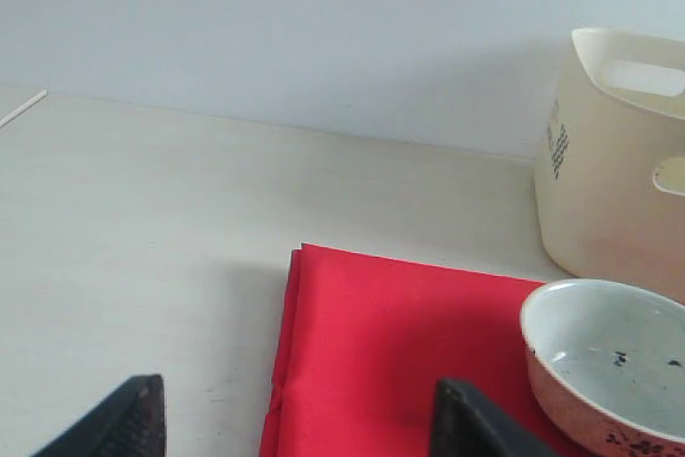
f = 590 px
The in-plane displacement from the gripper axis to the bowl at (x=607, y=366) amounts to 0.187 m right and 0.116 m down.
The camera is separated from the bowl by 0.364 m.
